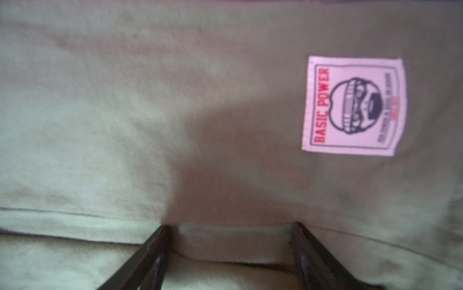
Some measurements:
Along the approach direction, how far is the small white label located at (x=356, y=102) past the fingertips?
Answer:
2.0 centimeters.
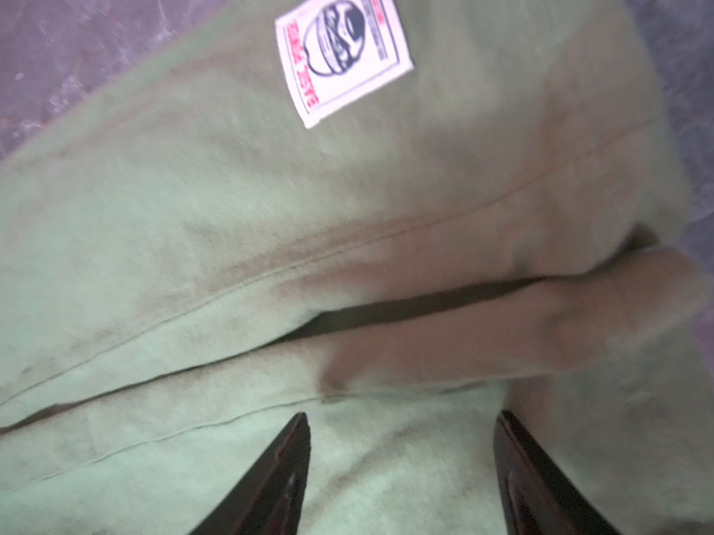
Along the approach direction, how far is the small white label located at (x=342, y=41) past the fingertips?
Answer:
5.4 centimeters.
